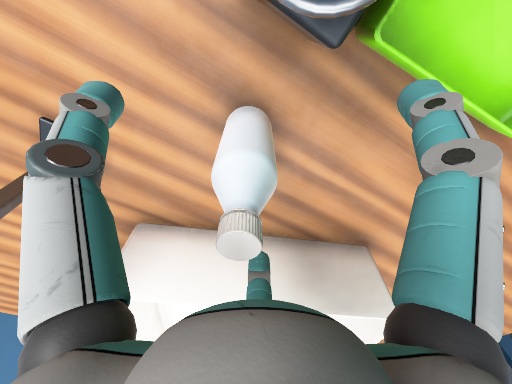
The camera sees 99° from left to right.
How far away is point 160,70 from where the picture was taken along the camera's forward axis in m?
0.233

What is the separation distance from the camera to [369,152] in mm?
291

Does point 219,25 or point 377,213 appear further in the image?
point 377,213

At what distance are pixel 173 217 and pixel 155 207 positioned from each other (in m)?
0.033

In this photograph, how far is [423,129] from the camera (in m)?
0.098

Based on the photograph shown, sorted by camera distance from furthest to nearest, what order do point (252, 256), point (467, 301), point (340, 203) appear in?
point (340, 203) > point (252, 256) > point (467, 301)

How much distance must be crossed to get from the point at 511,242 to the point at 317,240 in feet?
1.157

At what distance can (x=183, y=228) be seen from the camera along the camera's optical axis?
0.373 meters

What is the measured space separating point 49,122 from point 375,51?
1.217ft

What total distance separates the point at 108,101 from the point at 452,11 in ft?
0.957

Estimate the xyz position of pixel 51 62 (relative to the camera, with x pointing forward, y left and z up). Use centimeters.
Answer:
(22.9, 21.2, 13.4)

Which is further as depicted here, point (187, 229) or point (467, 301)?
point (187, 229)

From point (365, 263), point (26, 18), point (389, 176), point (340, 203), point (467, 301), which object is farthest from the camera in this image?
point (365, 263)

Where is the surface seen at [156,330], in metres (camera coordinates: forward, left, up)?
(0.561, 0.253, -0.352)

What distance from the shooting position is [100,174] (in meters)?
0.085

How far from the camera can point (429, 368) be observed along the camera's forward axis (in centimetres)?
4.2

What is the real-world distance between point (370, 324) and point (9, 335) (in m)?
1.621

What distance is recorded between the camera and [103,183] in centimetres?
32.5

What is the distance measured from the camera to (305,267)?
348 millimetres

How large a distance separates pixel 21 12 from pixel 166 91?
5.34 inches

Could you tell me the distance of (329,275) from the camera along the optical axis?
13.52 inches

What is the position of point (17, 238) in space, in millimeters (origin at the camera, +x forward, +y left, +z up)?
(403, 435, -85)

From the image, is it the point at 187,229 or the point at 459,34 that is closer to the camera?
the point at 459,34
